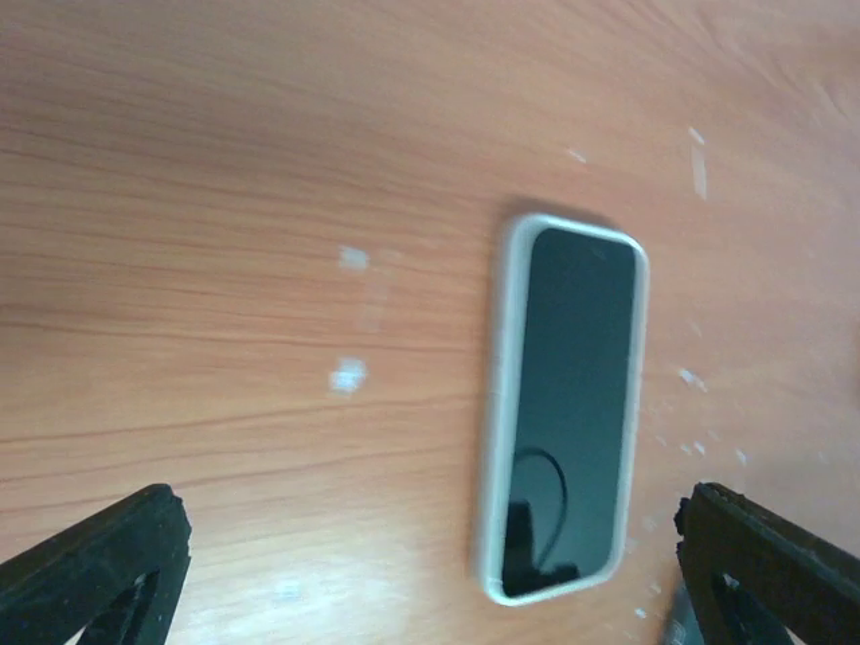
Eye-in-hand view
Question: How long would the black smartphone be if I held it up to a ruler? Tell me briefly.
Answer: Best guess, 6.0 inches.

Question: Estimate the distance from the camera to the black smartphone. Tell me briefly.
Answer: Its depth is about 8.2 inches.

